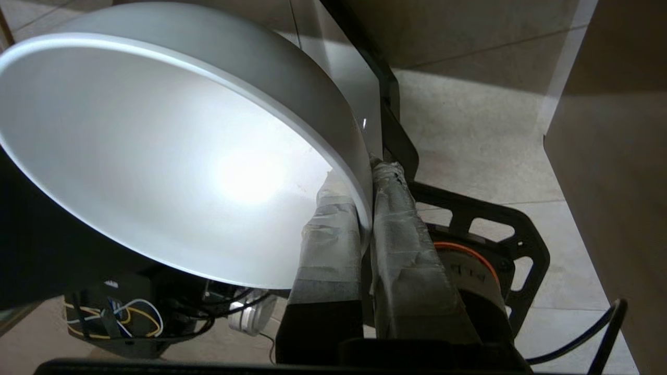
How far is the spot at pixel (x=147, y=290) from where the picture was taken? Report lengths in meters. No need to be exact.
0.43 meters
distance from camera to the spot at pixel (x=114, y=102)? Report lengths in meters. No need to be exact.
0.12 meters
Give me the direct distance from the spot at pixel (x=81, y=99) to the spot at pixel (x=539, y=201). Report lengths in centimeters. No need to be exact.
81 centimeters
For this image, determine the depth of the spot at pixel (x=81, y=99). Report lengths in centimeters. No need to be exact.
11 centimeters
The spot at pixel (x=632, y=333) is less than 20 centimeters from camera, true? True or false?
false
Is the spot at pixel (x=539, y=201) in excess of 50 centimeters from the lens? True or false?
true
